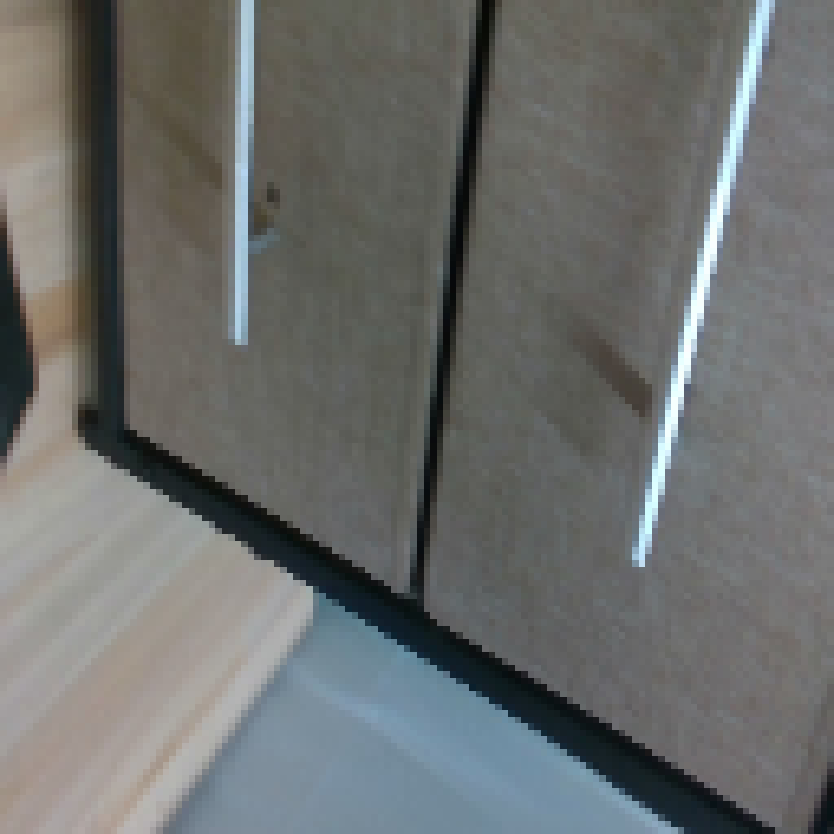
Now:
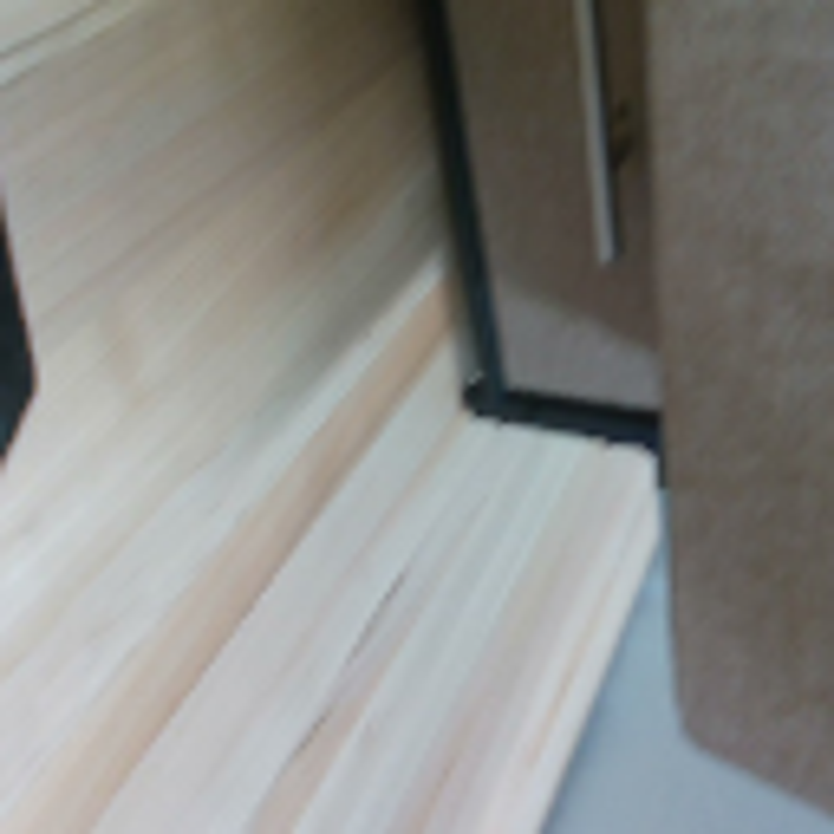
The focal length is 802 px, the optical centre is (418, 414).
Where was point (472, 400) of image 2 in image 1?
[86, 428]
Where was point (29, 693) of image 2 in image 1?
out of view
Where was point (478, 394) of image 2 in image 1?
[94, 423]
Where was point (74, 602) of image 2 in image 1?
out of view
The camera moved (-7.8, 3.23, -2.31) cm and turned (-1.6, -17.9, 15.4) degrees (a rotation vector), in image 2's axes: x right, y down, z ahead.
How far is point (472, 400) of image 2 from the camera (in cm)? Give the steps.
In image 1: (86, 428)
Lens distortion: small
Corrected for the turn = (86, 428) rotated by (1.6, 17.9, -15.4) degrees = (362, 455)
Disparity in x = 362 - 472 = -110 px
Pixels from centre = 362 - 418 = -56 px
Depth = (focal length * move right - pixels from centre * move ahead) / disparity = (802 * (-7.8) - (-56) * (-2.31)) / (-110) = (-6255.6 - 129.36) / (-110) = -6384.96 / (-110) = 58.0 cm
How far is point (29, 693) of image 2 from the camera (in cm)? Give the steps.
In image 1: out of view, so can't triangulate
Estimated depth ≈ 33.3 cm
